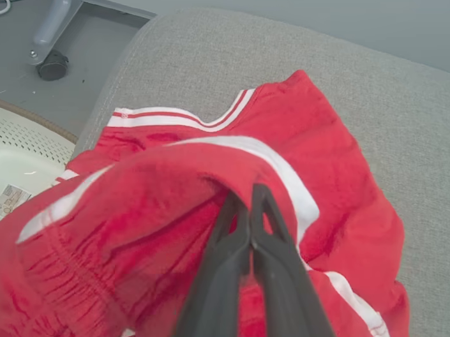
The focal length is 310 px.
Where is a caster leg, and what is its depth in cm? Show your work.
Position in the image: (53, 64)
Edge pixels: (42, 79), (65, 56)
Size in pixels = sqrt((65 - 42)**2 + (79 - 56)**2) = 33 px
True size ~ 7.2 cm
Distance from the camera = focal length * true size / size in pixels = 310 * 7.2 / 33 = 67.6 cm
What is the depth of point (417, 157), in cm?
29.7
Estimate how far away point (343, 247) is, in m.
0.21
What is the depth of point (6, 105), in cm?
47.4
